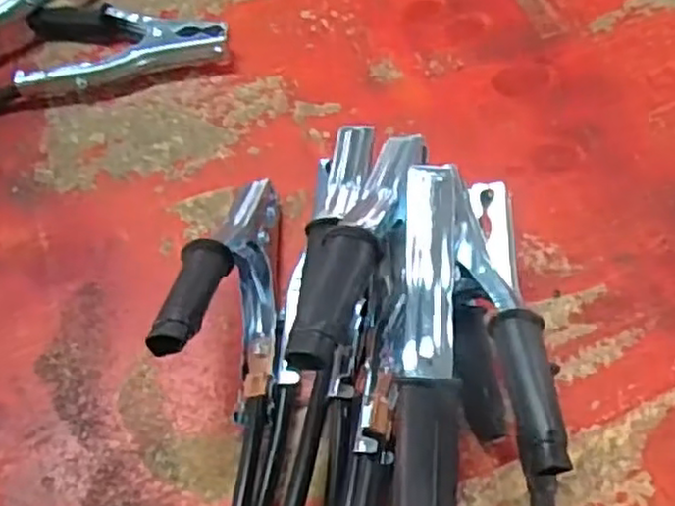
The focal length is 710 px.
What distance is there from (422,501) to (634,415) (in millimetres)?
156

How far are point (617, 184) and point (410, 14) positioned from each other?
0.196 m

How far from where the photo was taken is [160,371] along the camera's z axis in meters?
0.360

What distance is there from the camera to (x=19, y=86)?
18.20 inches

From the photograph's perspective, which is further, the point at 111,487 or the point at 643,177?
the point at 643,177

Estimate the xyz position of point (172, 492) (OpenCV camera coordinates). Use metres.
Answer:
(-0.076, 0.110, 0.324)

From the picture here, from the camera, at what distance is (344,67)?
0.477 m

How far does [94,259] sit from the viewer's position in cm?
39.8

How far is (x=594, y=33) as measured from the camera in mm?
486

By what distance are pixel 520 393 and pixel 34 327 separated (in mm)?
259

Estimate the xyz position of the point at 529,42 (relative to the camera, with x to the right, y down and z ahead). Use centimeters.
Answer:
(13.1, -14.4, 48.6)

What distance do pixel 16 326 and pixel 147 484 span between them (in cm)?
12.0

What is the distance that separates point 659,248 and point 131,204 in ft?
0.985

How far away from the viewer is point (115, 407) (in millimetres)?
352

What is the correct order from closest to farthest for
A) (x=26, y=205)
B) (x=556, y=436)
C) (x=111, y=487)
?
(x=556, y=436)
(x=111, y=487)
(x=26, y=205)

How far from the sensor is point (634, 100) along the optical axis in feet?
1.479

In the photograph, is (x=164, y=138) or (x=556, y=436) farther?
(x=164, y=138)

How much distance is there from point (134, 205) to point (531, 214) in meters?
0.231

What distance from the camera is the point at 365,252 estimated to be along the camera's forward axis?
0.276m

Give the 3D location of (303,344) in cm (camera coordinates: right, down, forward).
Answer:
(-1.2, 3.2, 24.8)

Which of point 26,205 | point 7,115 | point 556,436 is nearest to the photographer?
point 556,436

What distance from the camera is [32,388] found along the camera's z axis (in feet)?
1.166

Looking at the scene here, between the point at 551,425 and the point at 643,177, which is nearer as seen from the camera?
the point at 551,425
